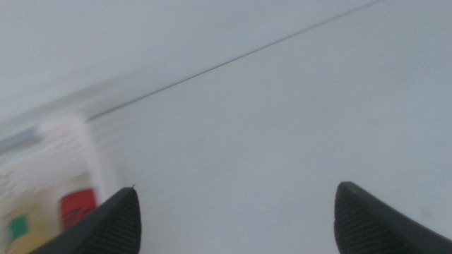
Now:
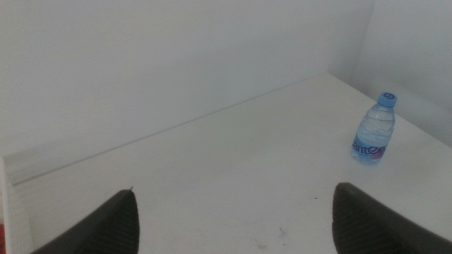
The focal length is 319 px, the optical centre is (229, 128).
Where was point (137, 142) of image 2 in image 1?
[225, 67]
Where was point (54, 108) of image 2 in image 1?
[132, 34]
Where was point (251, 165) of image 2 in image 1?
[381, 112]
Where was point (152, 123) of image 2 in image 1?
[247, 43]
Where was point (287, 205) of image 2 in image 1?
[432, 177]
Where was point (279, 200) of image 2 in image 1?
[421, 169]
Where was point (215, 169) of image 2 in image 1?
[333, 115]
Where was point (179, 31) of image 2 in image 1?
out of view
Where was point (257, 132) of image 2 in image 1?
[387, 59]
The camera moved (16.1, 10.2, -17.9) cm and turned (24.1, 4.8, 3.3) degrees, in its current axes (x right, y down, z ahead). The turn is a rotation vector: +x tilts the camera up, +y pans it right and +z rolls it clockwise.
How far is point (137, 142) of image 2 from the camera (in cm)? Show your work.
Match in image 1: (225, 67)
Lens distortion: small
Without the rotation = (225, 67) rotated by (-24.1, -4.8, -3.3) degrees = (198, 204)
Parallax in y = 204 - 142 = 62 px
Pixels from centre = 204 - 128 = 76 px
Depth = (focal length * move down - pixels from centre * move ahead) / parallax = (319 * 10.2 - 76 * (-17.9)) / 62 = (3253.8 - (-1360.4)) / 62 = 4614.2 / 62 = 74.4 cm
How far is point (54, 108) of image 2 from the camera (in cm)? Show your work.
Match in image 1: (132, 34)
Lens distortion: small
Without the rotation = (132, 34) rotated by (-24.1, -4.8, -3.3) degrees = (104, 177)
Parallax in y = 177 - 108 = 69 px
Pixels from centre = 177 - 128 = 49 px
Depth = (focal length * move down - pixels from centre * move ahead) / parallax = (319 * 10.2 - 49 * (-17.9)) / 69 = (3253.8 - (-877.1)) / 69 = 4130.9 / 69 = 59.9 cm
